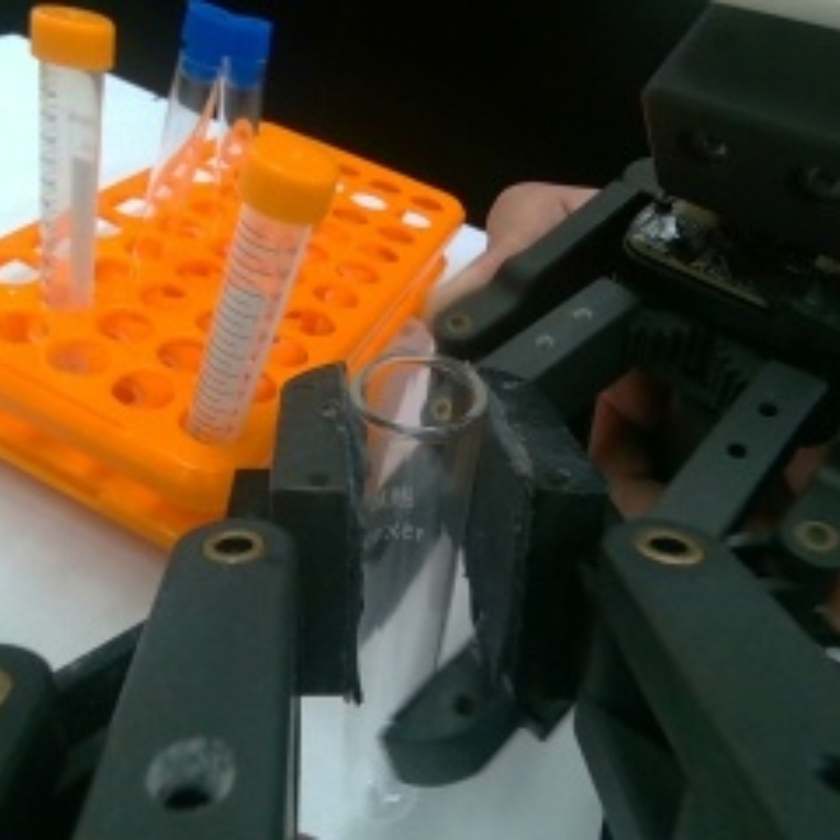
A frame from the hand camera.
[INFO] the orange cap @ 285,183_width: 1.9 centimetres.
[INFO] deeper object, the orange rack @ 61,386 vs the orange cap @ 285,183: The orange rack.
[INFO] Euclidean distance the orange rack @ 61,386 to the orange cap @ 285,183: 9.2 centimetres.
